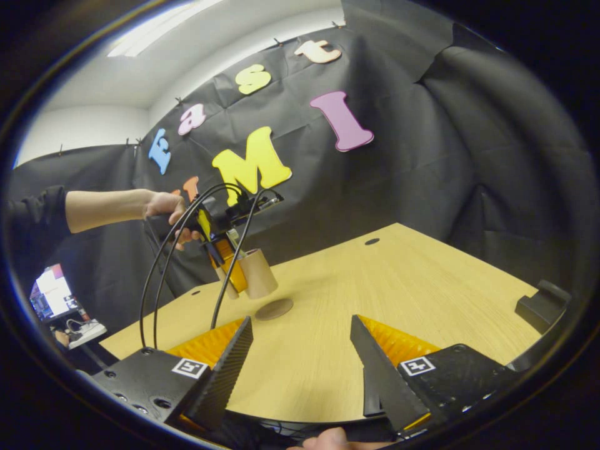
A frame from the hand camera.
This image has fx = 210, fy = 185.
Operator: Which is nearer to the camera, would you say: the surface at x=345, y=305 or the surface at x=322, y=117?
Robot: surface at x=345, y=305
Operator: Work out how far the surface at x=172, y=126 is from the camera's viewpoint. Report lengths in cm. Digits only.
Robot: 102.0
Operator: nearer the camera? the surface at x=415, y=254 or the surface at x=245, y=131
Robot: surface at x=415, y=254
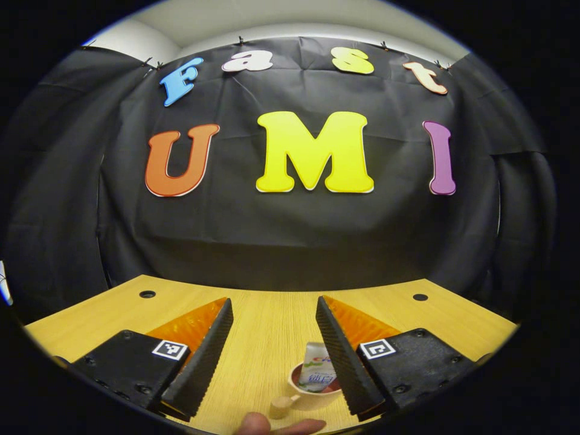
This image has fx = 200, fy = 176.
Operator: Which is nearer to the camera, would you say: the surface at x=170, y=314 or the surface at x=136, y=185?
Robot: surface at x=170, y=314
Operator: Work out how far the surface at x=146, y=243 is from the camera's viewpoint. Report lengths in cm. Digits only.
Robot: 49.3
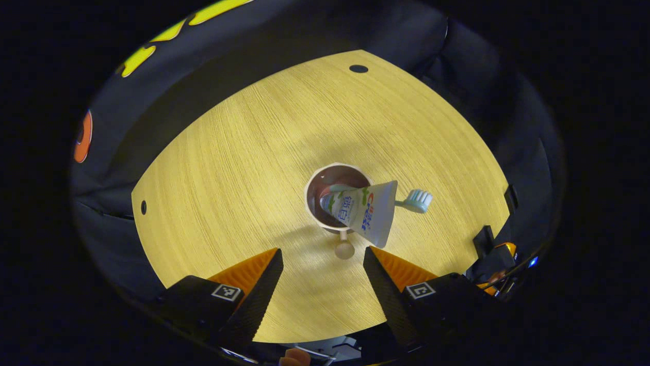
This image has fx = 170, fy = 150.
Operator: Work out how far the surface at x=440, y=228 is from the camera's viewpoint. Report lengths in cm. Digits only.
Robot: 26.5
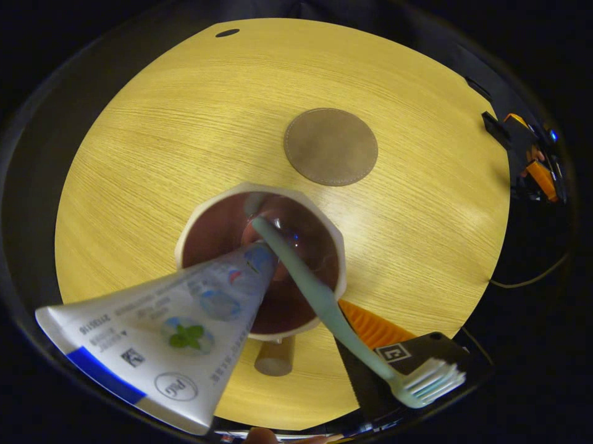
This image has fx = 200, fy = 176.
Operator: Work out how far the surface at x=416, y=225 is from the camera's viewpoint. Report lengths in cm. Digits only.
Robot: 20.8
